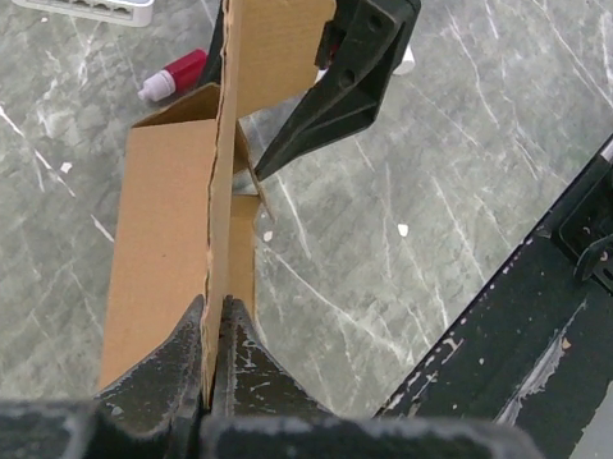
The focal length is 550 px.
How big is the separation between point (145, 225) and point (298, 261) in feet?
0.467

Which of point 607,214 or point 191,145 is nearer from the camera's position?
point 191,145

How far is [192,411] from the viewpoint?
74mm

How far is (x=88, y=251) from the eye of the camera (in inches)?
13.13

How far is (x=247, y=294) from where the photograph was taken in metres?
0.353

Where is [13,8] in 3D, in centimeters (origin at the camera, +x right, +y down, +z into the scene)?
(-21.1, -16.0, 37.9)

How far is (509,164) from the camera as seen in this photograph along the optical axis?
48.9 centimetres

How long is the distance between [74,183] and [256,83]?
6.58 inches

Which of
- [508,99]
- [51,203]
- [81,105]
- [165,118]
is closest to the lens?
[165,118]

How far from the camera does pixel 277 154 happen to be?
30.8 centimetres

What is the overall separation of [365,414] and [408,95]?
266 mm

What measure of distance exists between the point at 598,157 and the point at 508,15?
16.3 cm

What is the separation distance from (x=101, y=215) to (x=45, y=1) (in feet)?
0.557

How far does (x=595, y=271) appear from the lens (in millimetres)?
461

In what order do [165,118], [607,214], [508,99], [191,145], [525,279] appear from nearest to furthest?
[191,145], [165,118], [525,279], [607,214], [508,99]

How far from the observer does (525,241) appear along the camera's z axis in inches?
18.20

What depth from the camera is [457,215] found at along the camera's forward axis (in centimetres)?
44.7

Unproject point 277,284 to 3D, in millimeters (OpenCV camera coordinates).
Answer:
(-21, 37, 371)

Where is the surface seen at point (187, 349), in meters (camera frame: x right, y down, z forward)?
(-0.022, 0.022, 0.100)

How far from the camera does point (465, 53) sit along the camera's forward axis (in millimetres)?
524

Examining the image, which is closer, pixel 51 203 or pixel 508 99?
pixel 51 203

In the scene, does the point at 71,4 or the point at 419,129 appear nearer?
the point at 71,4
